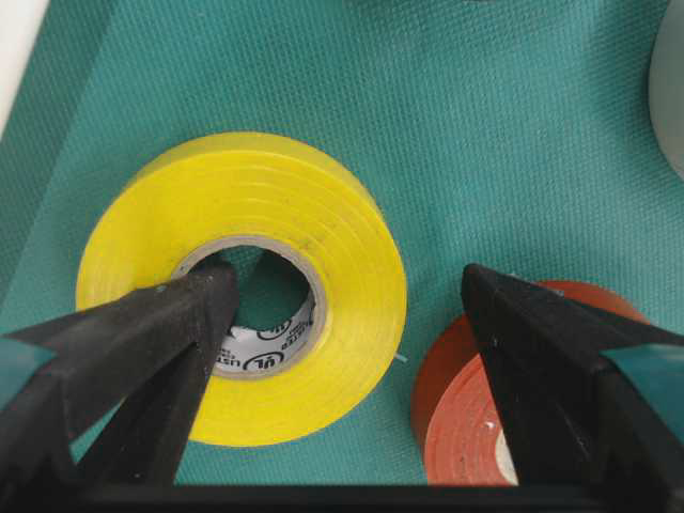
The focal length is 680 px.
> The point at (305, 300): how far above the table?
0 millimeters.
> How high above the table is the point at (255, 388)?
19 millimeters.
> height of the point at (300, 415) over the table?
19 millimeters.
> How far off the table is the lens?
160 millimeters.
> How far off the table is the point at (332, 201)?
19 millimeters.
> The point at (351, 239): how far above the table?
19 millimeters.
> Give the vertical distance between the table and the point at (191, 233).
18 millimeters.
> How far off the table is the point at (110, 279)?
19 millimeters.
